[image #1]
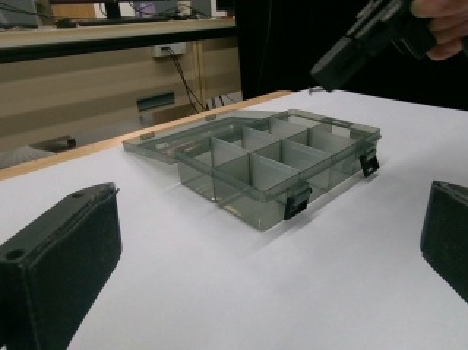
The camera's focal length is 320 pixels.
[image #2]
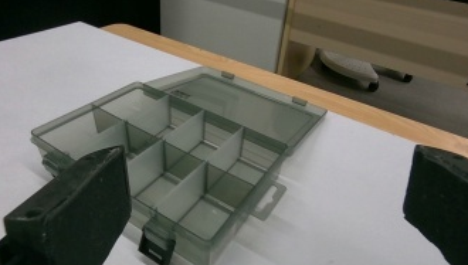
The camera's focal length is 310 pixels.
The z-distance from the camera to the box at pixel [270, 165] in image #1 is thirty-four centimetres.
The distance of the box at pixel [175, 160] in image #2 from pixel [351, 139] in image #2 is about twenty-two centimetres.
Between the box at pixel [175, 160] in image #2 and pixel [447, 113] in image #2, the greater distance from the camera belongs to pixel [447, 113] in image #2.
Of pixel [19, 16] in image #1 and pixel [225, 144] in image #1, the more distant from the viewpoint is pixel [19, 16] in image #1.
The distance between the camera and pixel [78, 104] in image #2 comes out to thirty-nine centimetres.
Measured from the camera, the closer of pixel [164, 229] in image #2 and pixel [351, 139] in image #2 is pixel [164, 229] in image #2.
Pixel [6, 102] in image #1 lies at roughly one hundred thirty-eight centimetres from the camera.
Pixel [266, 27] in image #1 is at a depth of one hundred sixty-three centimetres.
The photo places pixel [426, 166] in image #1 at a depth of thirty-nine centimetres.
